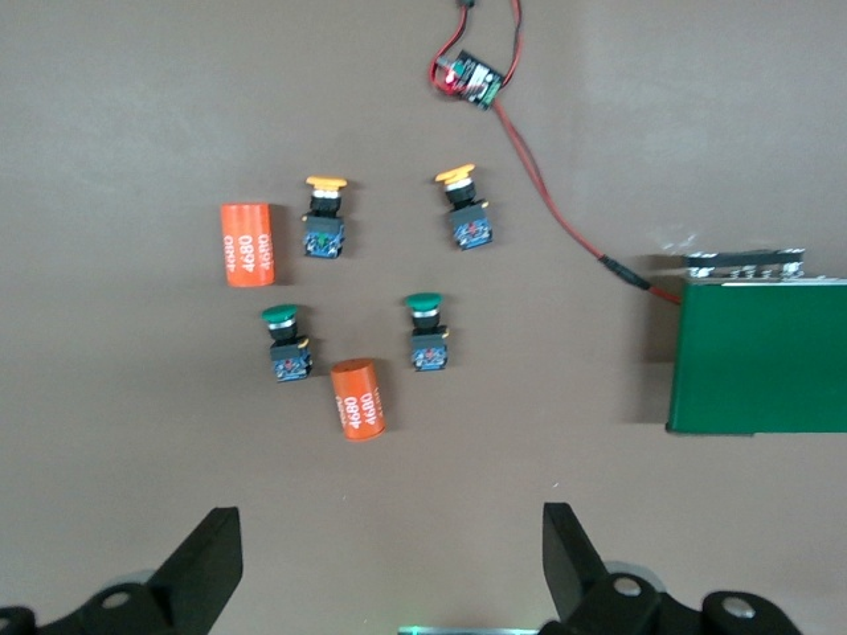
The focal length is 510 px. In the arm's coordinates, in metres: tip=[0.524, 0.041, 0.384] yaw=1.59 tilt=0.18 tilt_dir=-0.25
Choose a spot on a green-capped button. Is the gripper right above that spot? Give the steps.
Green-capped button: pixel (421, 300)
Spot straight below the gripper: (435, 283)
Gap right in the image ≈ -0.013 m
Gap up in the image ≈ -0.013 m
Image right, in the arm's axes = (cos(yaw), sin(yaw)) = (cos(1.59), sin(1.59)) = (-0.019, 1.000)
Image up, in the arm's axes = (-sin(yaw), cos(yaw)) = (-1.000, -0.019)
Move = gap right × image right + gap up × image up = -0.013 × (-0.019, 1.000) + (-0.013) × (-1.000, -0.019) = (0.013, -0.013) m
Target = tip + move = (0.524, 0.041) + (0.013, -0.013) = (0.537, 0.028) m
Length of the move = √(0.013² + (-0.013)²) = 0.018 m
Lined up (within 0.02 m)? 0.018 < 0.02, so yes
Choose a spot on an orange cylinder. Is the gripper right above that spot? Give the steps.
Orange cylinder: pixel (248, 248)
Spot straight below the gripper: (435, 283)
Gap right in the image ≈ -0.182 m
Gap up in the image ≈ 0.046 m
Image right, in the arm's axes = (cos(yaw), sin(yaw)) = (cos(1.59), sin(1.59)) = (-0.019, 1.000)
Image up, in the arm's axes = (-sin(yaw), cos(yaw)) = (-1.000, -0.019)
Move = gap right × image right + gap up × image up = -0.182 × (-0.019, 1.000) + 0.046 × (-1.000, -0.019) = (-0.043, -0.183) m
Target = tip + move = (0.524, 0.041) + (-0.043, -0.183) = (0.481, -0.142) m
Length of the move = √((-0.043)² + (-0.183)²) = 0.188 m
Lined up (within 0.02 m)? 0.188 ≥ 0.02, so no
